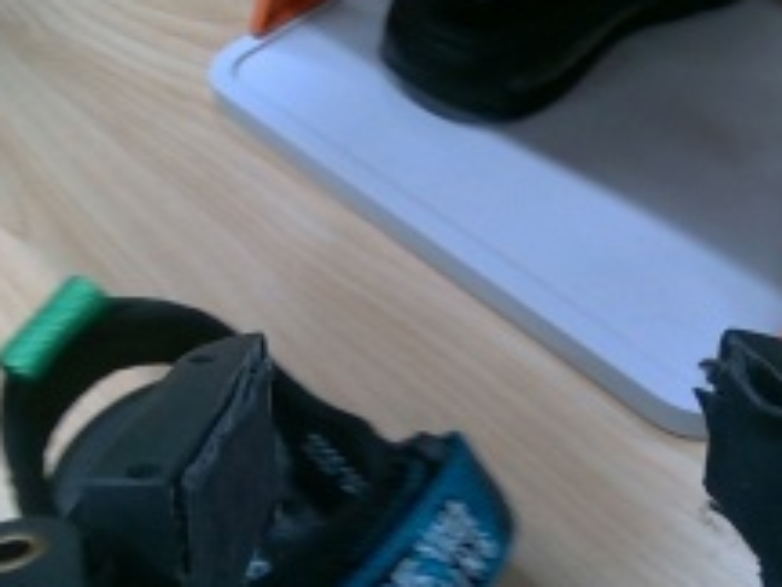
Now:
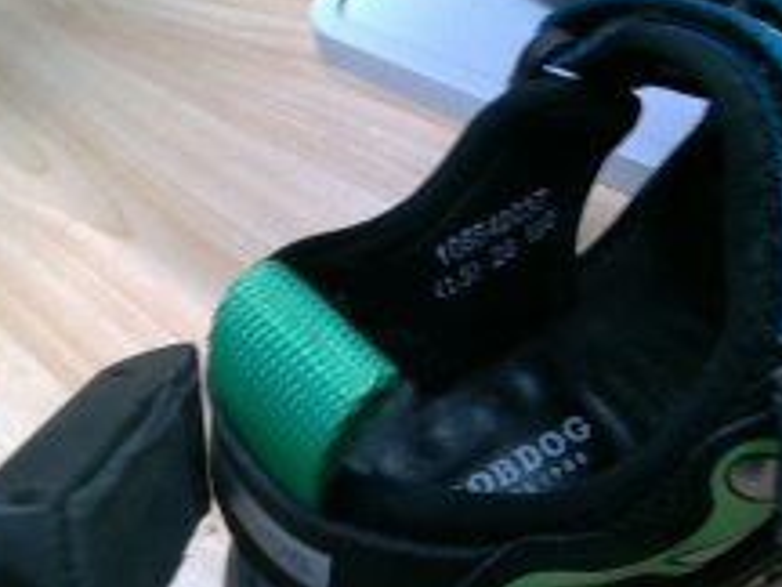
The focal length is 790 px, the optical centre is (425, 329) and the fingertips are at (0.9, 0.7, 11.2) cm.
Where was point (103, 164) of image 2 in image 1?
[18, 172]
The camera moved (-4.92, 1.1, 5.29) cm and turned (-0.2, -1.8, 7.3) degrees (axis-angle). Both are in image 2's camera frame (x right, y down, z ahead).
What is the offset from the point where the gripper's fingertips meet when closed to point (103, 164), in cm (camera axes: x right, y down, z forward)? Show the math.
In image 1: (18, 172)
Lens distortion: small
With the camera's turn undone = (18, 172) rotated by (0.2, 1.8, -7.3) degrees = (32, 222)
Disparity in x = 32 - 103 = -71 px
Pixels from centre = 32 - 425 = -393 px
Depth = (focal length * move right - pixels from centre * move ahead) / disparity = (790 * (-4.92) - (-393) * 5.29) / (-71) = (-3886.8 - (-2078.97)) / (-71) = -1807.83 / (-71) = 25.5 cm
Right of the camera = (x - centre x) * depth / focal length = (103 - 425) * 25.5 / 790 = -10.4 cm
Down from the camera = (y - centre y) * depth / focal length = (164 - 329) * 25.5 / 790 = -5.3 cm
From the fingertips = (right, down, depth) - fingertips = (-10.4, -5.3, 25.5) - (0.9, 0.7, 11.2) = (-11.3, -6.0, 14.3) cm
Would the fingertips close on that exact spot? no
